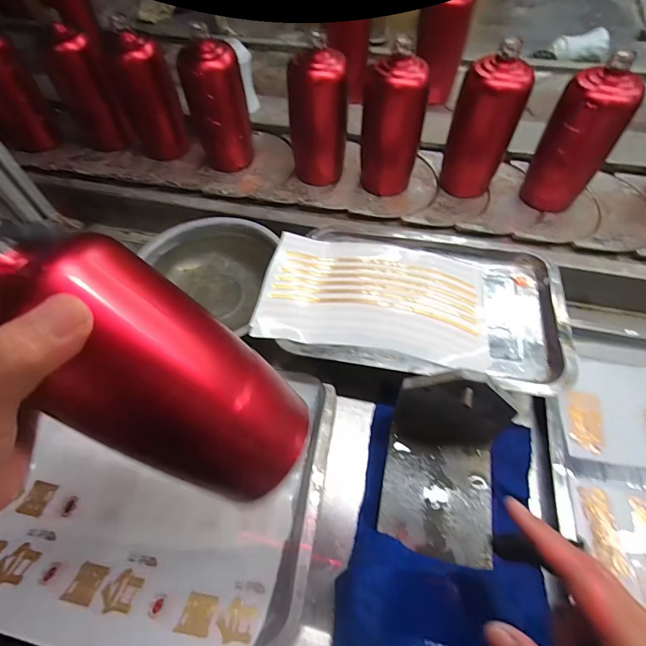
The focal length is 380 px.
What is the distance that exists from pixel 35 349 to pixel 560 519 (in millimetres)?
414

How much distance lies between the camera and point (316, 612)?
0.32 meters

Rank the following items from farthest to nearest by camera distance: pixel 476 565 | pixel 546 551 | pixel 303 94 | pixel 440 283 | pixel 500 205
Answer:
1. pixel 500 205
2. pixel 303 94
3. pixel 440 283
4. pixel 476 565
5. pixel 546 551

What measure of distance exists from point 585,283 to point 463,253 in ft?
0.80

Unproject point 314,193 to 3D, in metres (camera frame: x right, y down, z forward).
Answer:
(-0.013, -0.198, 0.579)

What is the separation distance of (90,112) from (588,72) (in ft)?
2.34

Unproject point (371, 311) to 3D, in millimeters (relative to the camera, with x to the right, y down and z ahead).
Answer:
(54, -13, 428)

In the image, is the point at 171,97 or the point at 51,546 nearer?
the point at 51,546

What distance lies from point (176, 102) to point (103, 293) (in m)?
0.55

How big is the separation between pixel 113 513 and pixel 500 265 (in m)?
0.50

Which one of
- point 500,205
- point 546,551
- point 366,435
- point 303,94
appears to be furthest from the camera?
point 500,205

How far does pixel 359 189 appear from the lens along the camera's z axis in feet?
1.91

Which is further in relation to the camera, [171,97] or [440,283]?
[171,97]

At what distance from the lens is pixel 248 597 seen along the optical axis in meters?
0.32

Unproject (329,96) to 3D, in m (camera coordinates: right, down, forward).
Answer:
(0.008, -0.297, 0.499)

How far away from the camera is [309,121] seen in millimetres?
524

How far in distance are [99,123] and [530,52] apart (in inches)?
33.71

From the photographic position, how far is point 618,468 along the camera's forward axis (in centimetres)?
37.6

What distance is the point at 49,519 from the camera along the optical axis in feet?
1.18

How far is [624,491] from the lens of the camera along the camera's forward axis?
1.188 ft

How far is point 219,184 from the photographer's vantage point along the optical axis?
1.962ft

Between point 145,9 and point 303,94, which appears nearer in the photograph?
point 303,94

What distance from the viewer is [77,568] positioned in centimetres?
32.6
